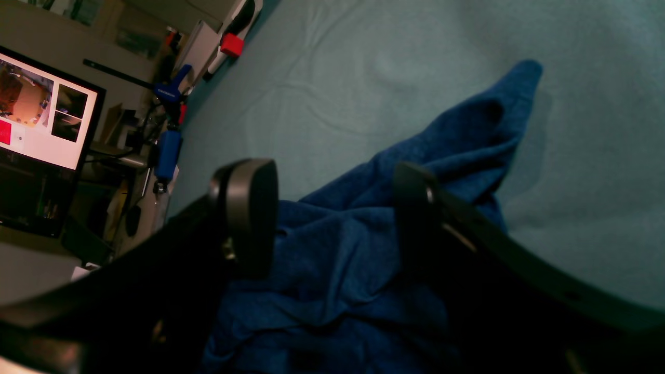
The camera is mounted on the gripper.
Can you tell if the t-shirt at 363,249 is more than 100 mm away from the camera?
Yes
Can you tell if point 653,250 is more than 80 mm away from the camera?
Yes
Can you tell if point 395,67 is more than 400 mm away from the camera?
No
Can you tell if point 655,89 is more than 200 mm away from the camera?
No
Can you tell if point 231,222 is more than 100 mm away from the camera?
No
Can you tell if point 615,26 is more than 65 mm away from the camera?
Yes
